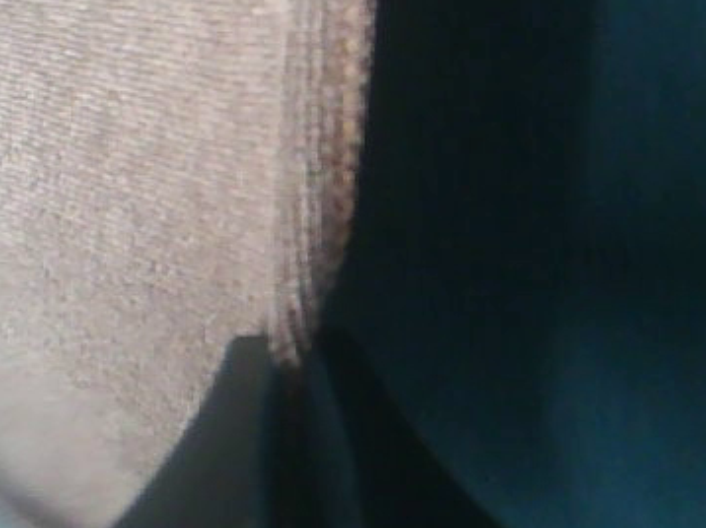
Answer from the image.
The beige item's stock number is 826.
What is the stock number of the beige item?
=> 826
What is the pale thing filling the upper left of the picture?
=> A piece of beige fabric.
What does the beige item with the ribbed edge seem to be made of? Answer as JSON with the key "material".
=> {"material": "woven or knitted fabric"}
Do you think pixel [651, 359] or the hem at [284, 355] is closer to the camera?
=> the hem at [284, 355]
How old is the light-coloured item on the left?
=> Can't tell from the photo.
